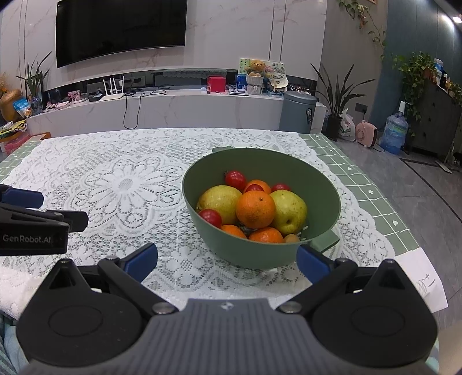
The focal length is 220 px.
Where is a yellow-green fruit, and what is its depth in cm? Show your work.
Location: (291, 207)
Endpoints: (288, 191), (289, 234)
Size in pixels = √((289 - 288)² + (234 - 191)²) = 43 px
Actual size ≈ 5.7 cm
Depth = focal length · actual size / size in pixels = 220 · 5.7 / 43 = 29.2 cm
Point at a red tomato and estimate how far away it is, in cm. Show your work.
Location: (214, 215)
Endpoints: (200, 211), (221, 222)
Size in pixels = √((221 - 200)² + (222 - 211)²) = 24 px
Actual size ≈ 2.7 cm
Depth = focal length · actual size / size in pixels = 220 · 2.7 / 24 = 24.8 cm
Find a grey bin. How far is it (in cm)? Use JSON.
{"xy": [299, 106], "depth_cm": 136.4}
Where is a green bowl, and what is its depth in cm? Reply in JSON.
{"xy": [273, 167], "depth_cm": 34.0}
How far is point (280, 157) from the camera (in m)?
0.33
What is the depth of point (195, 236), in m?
0.29
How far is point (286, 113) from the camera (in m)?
1.48
